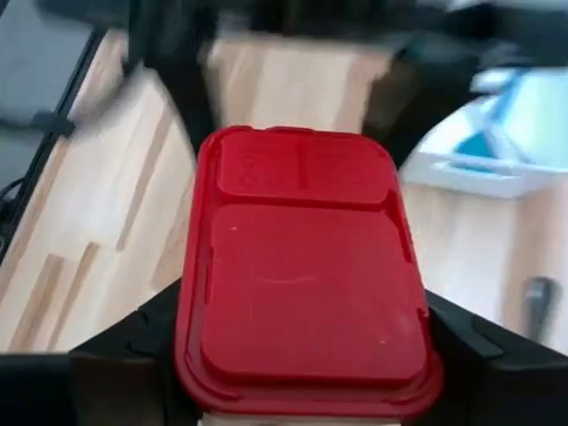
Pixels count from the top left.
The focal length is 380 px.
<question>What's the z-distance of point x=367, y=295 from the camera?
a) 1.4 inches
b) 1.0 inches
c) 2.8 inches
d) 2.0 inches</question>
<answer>c)</answer>
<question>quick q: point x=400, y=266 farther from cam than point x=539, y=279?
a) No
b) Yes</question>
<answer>a)</answer>
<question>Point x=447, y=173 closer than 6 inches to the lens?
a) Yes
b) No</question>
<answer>b)</answer>
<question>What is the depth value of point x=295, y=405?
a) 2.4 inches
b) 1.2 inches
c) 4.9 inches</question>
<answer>a)</answer>
